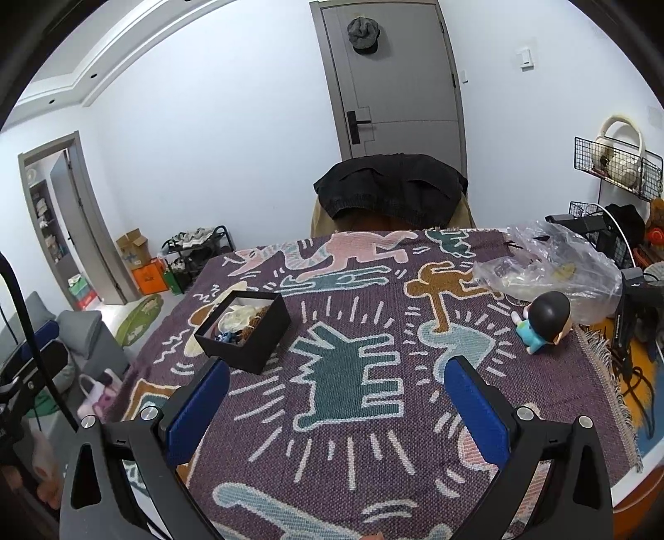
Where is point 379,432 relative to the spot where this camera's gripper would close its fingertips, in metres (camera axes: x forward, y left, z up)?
(0.110, -0.045, -0.120)

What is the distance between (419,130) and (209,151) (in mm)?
1538

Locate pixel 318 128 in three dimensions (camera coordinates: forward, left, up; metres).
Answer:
(1.490, 0.117, 1.057)

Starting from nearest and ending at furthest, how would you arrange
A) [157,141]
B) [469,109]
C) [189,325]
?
[189,325]
[469,109]
[157,141]

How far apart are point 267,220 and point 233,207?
30.3 centimetres

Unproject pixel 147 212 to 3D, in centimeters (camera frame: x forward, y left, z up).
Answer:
(187.2, 179.5, 70.3)

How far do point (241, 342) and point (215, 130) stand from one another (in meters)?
1.85

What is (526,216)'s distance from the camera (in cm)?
93.1

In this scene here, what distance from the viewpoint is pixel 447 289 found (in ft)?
1.35

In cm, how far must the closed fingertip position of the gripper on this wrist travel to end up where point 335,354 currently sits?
22.4

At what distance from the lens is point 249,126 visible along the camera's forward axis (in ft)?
4.86

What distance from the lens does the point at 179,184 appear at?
173.0 centimetres

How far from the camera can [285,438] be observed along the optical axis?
0.25 m

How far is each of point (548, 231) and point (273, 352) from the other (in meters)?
0.52

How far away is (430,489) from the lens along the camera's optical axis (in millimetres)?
173

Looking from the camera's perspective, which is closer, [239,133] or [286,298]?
[286,298]

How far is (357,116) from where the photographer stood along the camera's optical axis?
1.41 meters

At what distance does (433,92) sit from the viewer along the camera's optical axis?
1.25 meters

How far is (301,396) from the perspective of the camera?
0.29 m

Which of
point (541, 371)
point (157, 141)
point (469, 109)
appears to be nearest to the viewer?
point (541, 371)

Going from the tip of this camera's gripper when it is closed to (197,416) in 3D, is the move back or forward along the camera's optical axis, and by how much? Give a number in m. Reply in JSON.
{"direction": "back", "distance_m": 0.054}

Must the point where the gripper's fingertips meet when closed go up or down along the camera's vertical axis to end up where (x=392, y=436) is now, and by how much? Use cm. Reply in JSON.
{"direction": "down", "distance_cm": 12.2}

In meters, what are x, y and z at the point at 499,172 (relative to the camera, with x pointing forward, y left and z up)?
(1.097, -0.895, 0.626)

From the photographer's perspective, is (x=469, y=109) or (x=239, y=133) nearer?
(x=469, y=109)

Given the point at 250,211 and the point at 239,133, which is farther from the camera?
the point at 250,211

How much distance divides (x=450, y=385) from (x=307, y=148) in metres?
1.79

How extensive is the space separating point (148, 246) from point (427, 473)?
9.314 feet
